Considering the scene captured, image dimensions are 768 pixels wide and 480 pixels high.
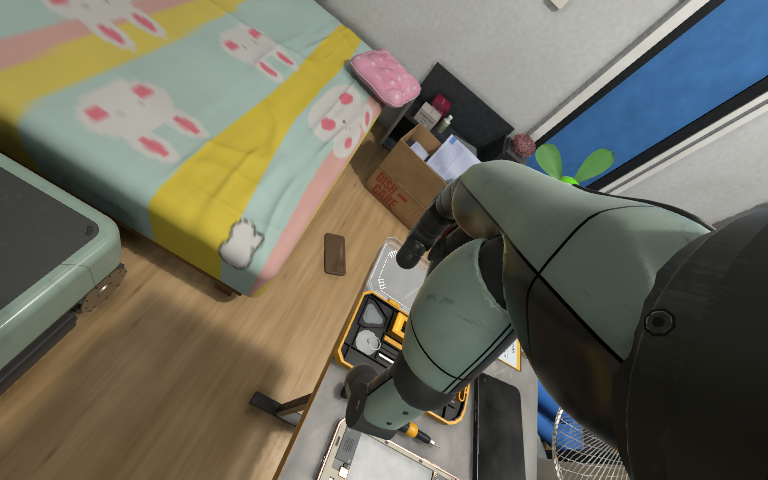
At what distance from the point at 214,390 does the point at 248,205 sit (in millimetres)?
452

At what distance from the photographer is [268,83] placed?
38.80 inches

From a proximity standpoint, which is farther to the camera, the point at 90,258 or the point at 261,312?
the point at 261,312

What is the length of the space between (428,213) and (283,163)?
2.489 ft

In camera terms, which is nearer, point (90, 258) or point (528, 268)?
point (528, 268)

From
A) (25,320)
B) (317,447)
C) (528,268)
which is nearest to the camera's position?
(528,268)

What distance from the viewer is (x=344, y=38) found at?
132.0 centimetres

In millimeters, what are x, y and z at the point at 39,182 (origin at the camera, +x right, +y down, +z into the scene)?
(-613, -102, 596)

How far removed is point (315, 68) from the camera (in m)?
1.130

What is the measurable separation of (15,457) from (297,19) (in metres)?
1.393

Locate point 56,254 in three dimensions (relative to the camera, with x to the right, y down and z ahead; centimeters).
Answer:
(-54.7, 2.4, 55.9)

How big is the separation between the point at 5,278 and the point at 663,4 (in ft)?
5.827

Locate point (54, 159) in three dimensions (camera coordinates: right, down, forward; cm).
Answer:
(-65.0, -15.9, 66.0)

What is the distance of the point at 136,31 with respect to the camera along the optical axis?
833mm

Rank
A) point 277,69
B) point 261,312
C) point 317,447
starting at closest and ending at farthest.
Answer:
point 317,447
point 261,312
point 277,69

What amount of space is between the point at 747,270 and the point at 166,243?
0.897 m

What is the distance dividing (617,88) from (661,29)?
203mm

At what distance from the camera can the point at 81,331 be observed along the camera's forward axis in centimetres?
72.8

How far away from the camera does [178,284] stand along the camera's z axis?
2.850ft

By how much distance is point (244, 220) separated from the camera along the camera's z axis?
0.737 m

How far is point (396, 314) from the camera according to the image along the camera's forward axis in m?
0.396

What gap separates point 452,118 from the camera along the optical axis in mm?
1536

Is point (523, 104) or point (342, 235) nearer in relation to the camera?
point (342, 235)
